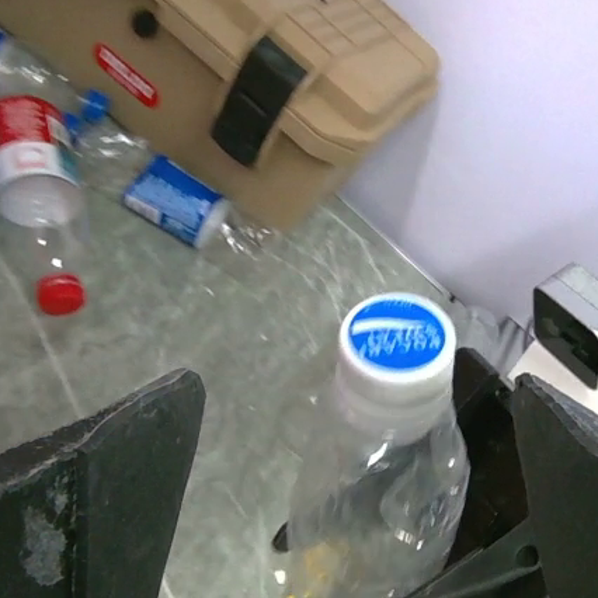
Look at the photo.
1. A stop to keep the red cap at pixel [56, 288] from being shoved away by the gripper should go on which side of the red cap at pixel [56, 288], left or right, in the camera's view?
Left
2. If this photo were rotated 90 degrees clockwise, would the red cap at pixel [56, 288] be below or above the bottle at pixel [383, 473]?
Above
